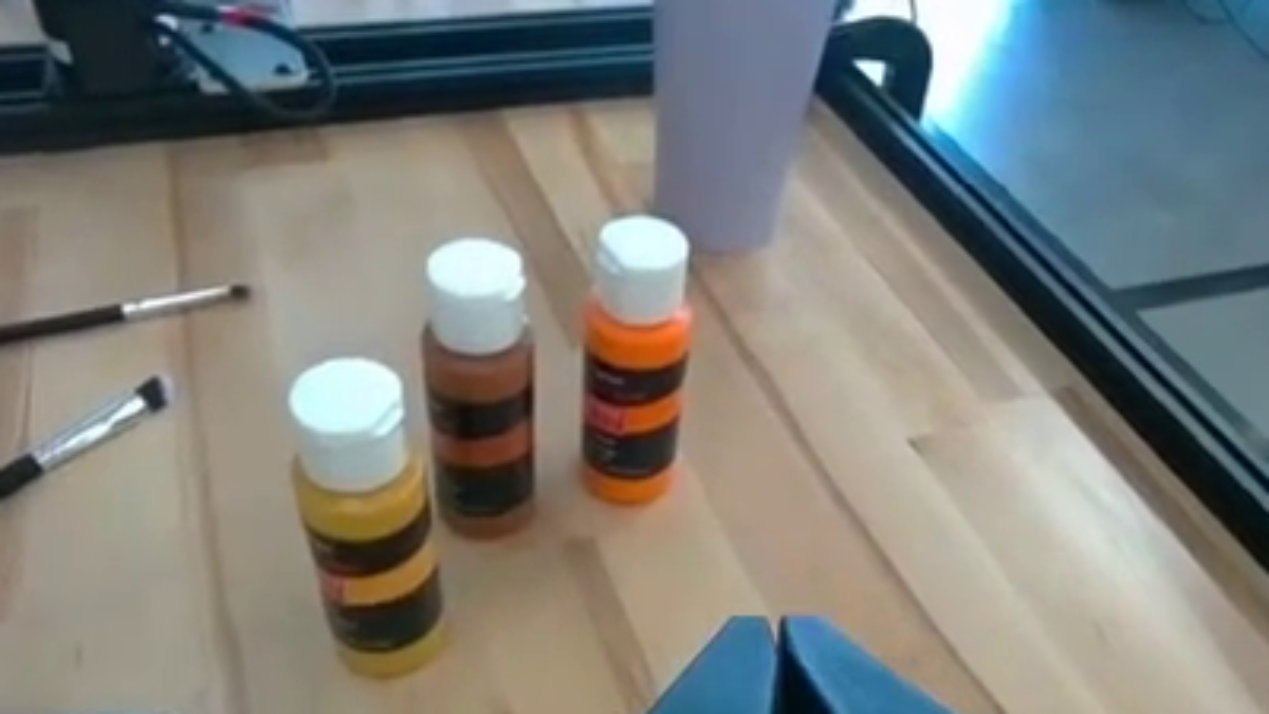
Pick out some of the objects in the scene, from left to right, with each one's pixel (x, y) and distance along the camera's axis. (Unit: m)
yellow paint bottle: [363, 499], 0.255 m
brown paint bottle: [477, 337], 0.290 m
orange paint bottle: [639, 318], 0.311 m

